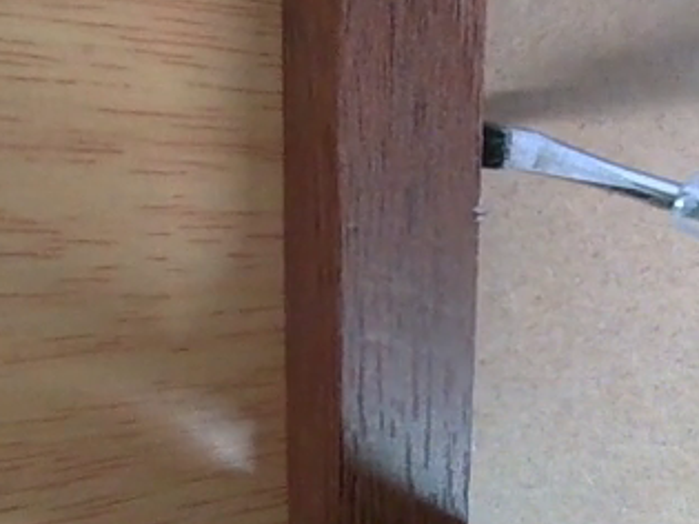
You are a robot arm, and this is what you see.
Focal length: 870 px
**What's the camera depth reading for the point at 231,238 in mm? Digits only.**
91

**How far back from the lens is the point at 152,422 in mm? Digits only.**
91

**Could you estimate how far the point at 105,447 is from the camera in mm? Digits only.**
89

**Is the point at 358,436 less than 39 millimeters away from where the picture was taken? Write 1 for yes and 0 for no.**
0

